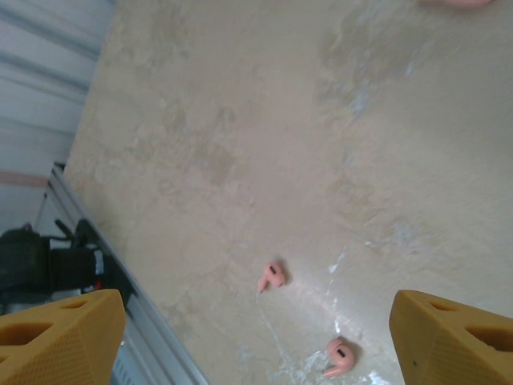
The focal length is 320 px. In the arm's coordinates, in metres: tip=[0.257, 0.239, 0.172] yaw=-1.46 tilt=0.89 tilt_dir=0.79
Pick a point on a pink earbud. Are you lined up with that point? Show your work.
Pink earbud: at (339, 352)
Going straight down, the gripper lands at: (400, 273)
Gap right in the picture ≈ -0.046 m
Gap up in the picture ≈ -0.058 m
Picture right, in the arm's axes = (cos(yaw), sin(yaw)) = (cos(-1.46), sin(-1.46)) = (0.111, -0.994)
Picture up, in the arm's axes = (-sin(yaw), cos(yaw)) = (0.994, 0.111)
Move = gap right × picture right + gap up × picture up = -0.046 × (0.111, -0.994) + (-0.058) × (0.994, 0.111) = (-0.063, 0.039) m
Target = tip + move = (0.257, 0.239) + (-0.063, 0.039) = (0.194, 0.278) m
Length of the move = √((-0.063)² + 0.039²) = 0.074 m
Lined up (within 0.02 m)? 0.074 ≥ 0.02, so no
